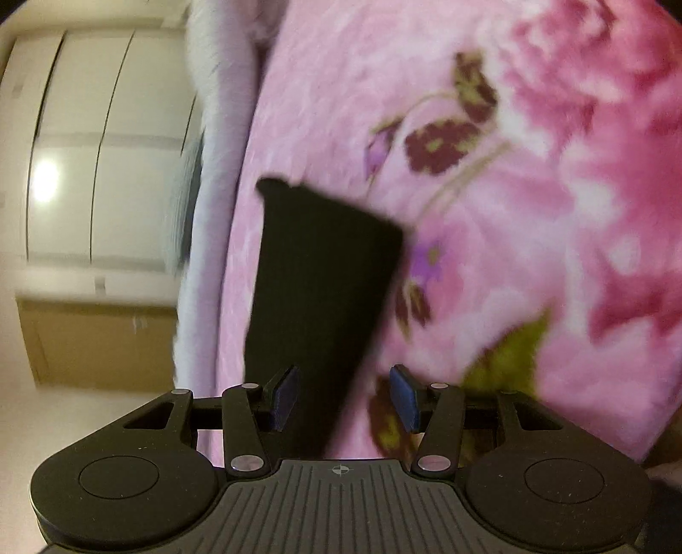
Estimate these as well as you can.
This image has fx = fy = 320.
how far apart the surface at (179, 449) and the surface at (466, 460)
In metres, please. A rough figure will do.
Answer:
approx. 0.09 metres
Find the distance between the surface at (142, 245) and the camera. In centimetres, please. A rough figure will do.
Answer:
approx. 182 centimetres
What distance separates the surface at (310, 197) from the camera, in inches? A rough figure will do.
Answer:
approx. 9 inches
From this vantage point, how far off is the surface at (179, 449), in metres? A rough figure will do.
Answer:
approx. 0.06 metres
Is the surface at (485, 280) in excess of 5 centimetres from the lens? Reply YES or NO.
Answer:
YES
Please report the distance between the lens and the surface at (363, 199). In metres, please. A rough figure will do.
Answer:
approx. 0.20 metres
